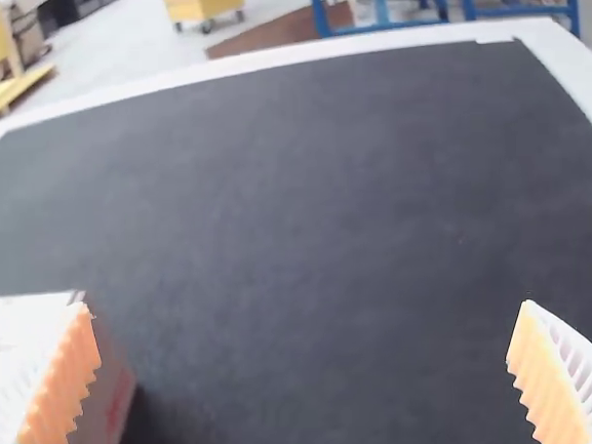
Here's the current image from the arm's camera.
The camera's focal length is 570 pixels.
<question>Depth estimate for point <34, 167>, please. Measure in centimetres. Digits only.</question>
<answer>81.0</answer>
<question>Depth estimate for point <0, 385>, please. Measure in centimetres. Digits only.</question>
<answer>9.6</answer>
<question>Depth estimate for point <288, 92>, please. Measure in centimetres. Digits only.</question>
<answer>80.1</answer>
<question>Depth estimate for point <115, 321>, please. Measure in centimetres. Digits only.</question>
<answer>43.9</answer>
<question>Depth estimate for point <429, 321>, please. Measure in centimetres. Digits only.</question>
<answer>36.7</answer>
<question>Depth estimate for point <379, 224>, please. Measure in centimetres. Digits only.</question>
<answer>47.7</answer>
